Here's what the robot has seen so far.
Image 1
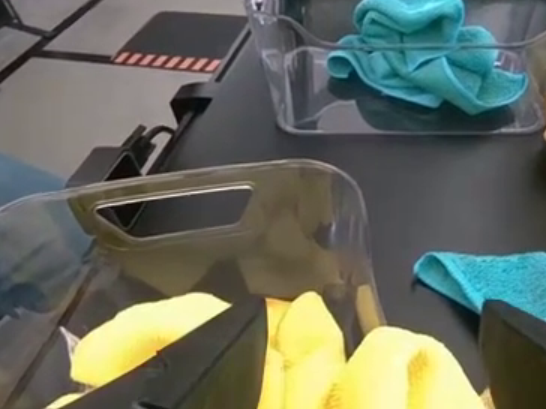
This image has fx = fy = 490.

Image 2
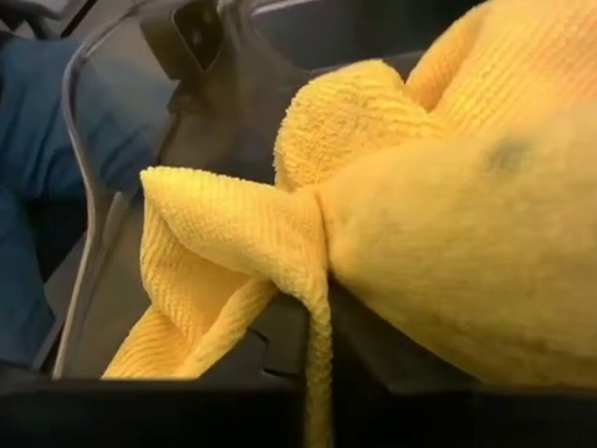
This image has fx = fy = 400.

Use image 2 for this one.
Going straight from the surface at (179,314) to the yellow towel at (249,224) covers 0.042 m.
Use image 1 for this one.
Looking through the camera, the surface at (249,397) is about 0.087 m away.
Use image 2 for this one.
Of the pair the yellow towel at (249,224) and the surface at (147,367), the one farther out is the surface at (147,367).
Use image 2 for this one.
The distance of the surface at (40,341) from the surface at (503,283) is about 0.687 m.
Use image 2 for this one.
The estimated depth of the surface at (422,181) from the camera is 0.084 m.
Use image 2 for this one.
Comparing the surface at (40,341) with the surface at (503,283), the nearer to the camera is the surface at (503,283).
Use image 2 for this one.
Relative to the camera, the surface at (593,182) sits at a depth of 0.065 m.
